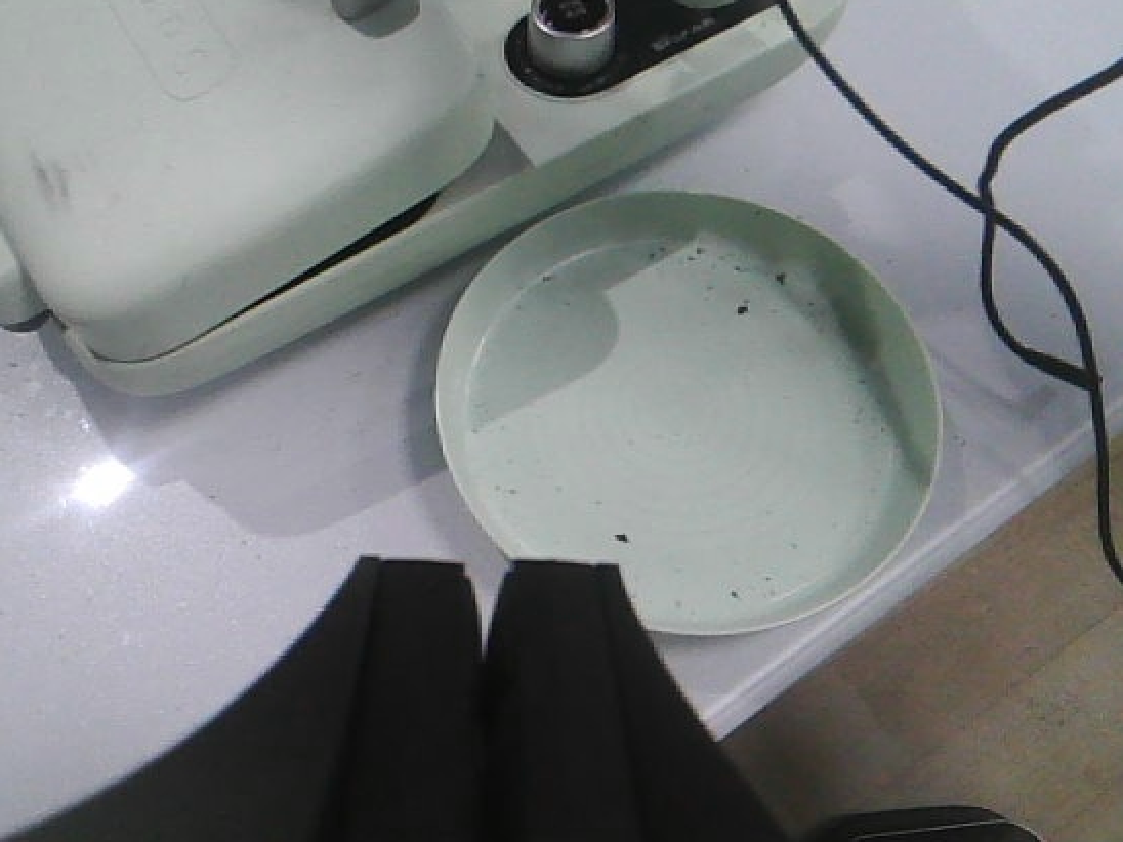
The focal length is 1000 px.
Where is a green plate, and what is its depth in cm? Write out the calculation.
Location: (689, 398)
Edges: (465, 295), (914, 519)
Size in pixels = sqrt((914 - 465)^2 + (519 - 295)^2) = 502 px
True size ≈ 18.2 cm
Distance = focal length * true size / size in pixels = 1000 * 18.2 / 502 = 36.3 cm
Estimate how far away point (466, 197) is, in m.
0.366
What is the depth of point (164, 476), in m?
0.382
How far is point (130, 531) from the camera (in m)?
0.372
